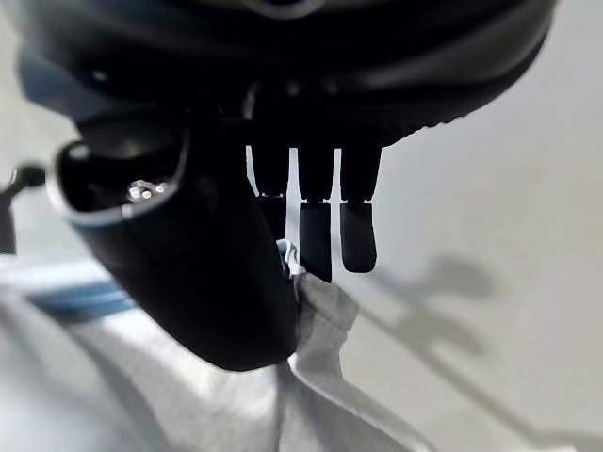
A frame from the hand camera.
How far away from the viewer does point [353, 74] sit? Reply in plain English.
Along the camera's viewing axis, point [353, 74] is 6.1 cm out.
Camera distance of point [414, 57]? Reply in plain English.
Along the camera's viewing axis, point [414, 57] is 5.7 cm out.
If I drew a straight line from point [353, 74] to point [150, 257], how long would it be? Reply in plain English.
The segment joining point [353, 74] and point [150, 257] has a length of 5.8 cm.
